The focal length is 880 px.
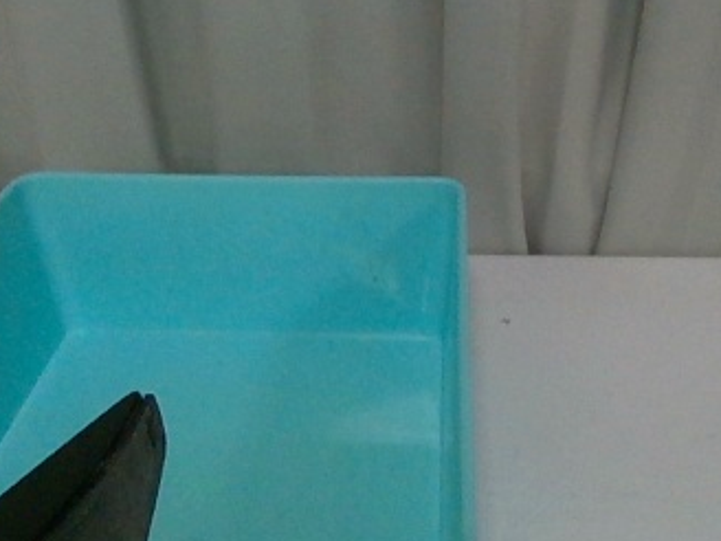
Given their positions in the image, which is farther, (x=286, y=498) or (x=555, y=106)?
(x=555, y=106)

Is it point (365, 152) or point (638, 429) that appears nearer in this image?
point (638, 429)

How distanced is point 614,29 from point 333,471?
0.282 metres

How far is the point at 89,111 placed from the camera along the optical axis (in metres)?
0.524

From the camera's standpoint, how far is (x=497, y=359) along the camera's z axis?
0.501 metres

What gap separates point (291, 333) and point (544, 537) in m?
0.187

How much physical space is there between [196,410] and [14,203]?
14.2 centimetres

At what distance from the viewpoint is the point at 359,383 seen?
1.554ft

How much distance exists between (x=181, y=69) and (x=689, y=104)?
0.976 ft

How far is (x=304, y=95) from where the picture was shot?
1.673ft

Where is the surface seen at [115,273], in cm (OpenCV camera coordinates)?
(-13.5, 0.1, 49.8)

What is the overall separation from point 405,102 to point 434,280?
0.109 m

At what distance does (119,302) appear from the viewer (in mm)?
509

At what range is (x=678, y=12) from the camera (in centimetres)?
45.3

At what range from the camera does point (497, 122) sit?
50.0 cm

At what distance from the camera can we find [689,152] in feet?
1.689

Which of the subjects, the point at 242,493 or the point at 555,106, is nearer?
the point at 242,493

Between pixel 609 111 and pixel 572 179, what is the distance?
0.162ft

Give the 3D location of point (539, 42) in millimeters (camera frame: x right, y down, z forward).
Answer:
(100, -127, 477)

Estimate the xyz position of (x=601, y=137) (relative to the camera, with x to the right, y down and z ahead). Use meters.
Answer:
(0.147, -0.081, 0.522)

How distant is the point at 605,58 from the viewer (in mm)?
487
